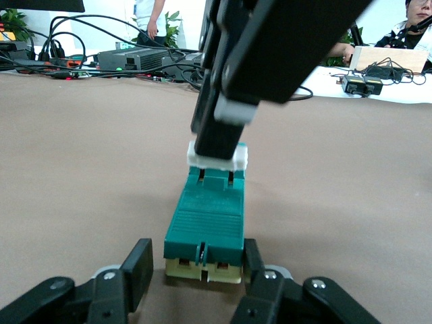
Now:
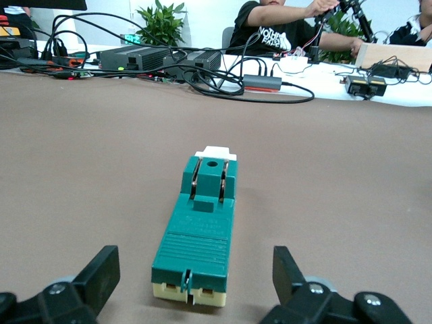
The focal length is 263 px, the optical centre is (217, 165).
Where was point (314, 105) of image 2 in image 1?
[313, 102]
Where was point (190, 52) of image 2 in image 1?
[188, 53]
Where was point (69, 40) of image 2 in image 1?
[67, 42]
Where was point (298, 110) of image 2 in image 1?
[297, 106]
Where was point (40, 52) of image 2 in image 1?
[37, 54]
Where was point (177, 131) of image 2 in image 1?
[178, 124]
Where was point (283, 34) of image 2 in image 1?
hidden
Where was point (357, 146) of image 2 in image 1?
[359, 137]
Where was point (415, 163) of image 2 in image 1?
[418, 152]
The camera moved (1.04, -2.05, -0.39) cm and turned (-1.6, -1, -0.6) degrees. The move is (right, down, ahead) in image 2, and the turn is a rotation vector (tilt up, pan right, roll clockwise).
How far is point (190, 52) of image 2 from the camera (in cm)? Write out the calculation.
Same point in image 1: (188, 53)
Lens distortion: small
With the camera's turn undone = (188, 53) rotated by (1.6, 1, 0.6) degrees = (194, 44)
Shift in y = 44 - 52 = -8 px, too small to triangulate
Depth by eye ≈ 75.9 cm
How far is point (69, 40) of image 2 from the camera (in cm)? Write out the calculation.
Same point in image 1: (67, 42)
Lens distortion: small
With the camera's turn undone = (67, 42) rotated by (1.6, 1, 0.6) degrees = (72, 33)
Shift in y = 33 - 40 = -7 px, too small to triangulate
Depth by eye ≈ 88.0 cm
